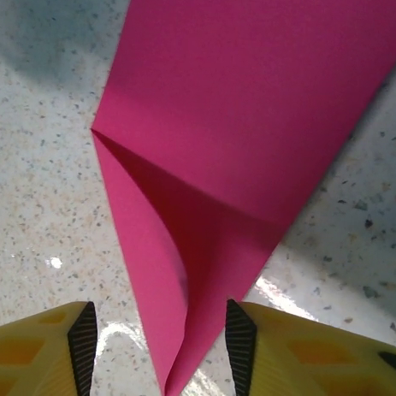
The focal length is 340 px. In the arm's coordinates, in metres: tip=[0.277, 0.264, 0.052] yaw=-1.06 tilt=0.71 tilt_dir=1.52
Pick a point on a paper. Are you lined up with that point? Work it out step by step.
Paper: pixel (250, 114)
Going straight down, the gripper lands at: (227, 275)
Offset right in the image ≈ 0.009 m
Offset up in the image ≈ 0.059 m
Image right, in the arm's axes = (cos(yaw), sin(yaw)) = (cos(-1.06), sin(-1.06)) = (0.489, -0.872)
Image up, in the arm's axes = (-sin(yaw), cos(yaw)) = (0.872, 0.489)
Move = offset right * image right + offset up * image up = 0.009 * (0.489, -0.872) + 0.059 * (0.872, 0.489) = (0.056, 0.021) m
Goal = tip + move = (0.277, 0.264) + (0.056, 0.021) = (0.333, 0.285) m
Distance to move = sqrt(0.056^2 + 0.021^2) = 0.060 m
Lined up (within 0.02 m)? 0.060 >= 0.02, so no
